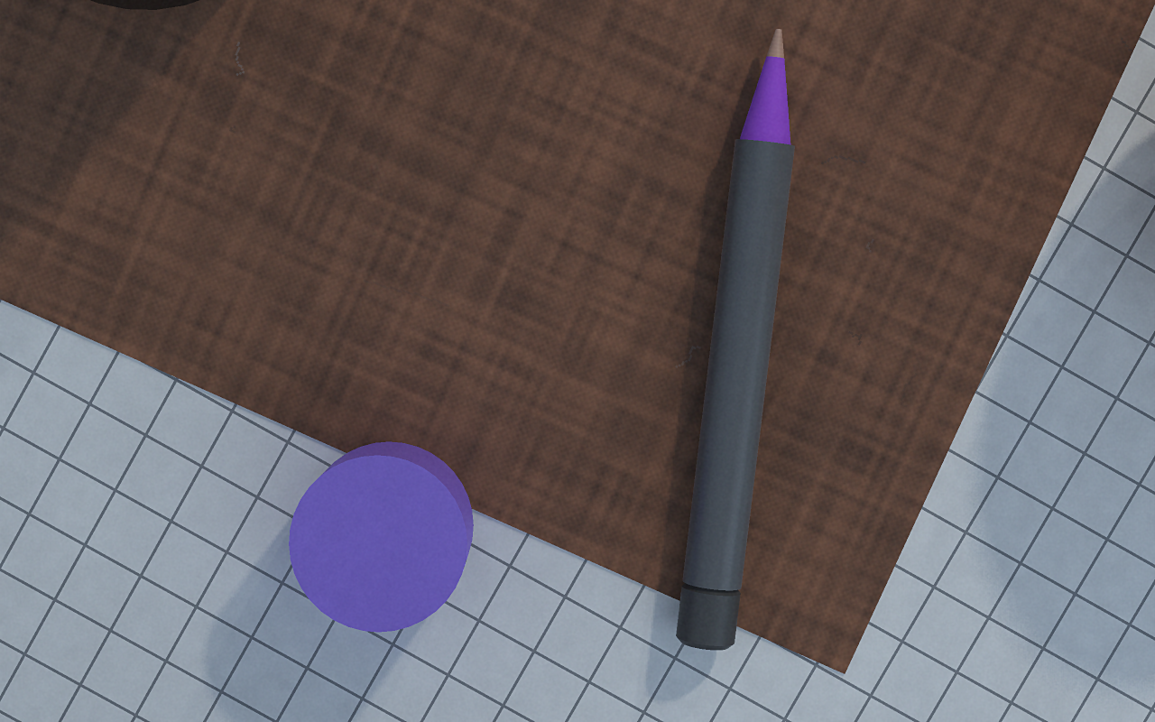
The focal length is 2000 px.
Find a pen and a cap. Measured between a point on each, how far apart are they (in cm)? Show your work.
Pen: pixel (738, 365), depth ≈ 35.4 cm
Cap: pixel (382, 537), depth ≈ 34.5 cm
Offset across the image ≈ 6.9 cm
Depth offset = 35.4 - 34.5 = 0.9 cm
Total distance = √(offset across the image² + depth offset²) = √(6.9² + 0.9²) = 7.0 cm
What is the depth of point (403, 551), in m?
0.345
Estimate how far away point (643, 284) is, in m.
0.364
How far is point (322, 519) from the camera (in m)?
0.345
